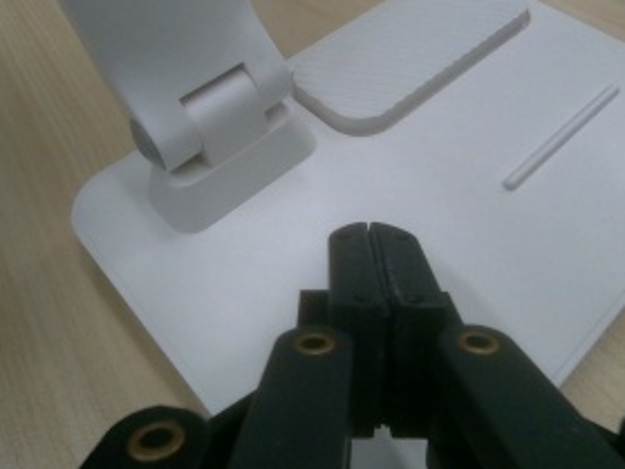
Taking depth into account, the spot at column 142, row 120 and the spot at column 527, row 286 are 10 cm apart.
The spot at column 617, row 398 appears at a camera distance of 11 cm.
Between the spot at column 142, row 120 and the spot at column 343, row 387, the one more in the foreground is the spot at column 343, row 387.
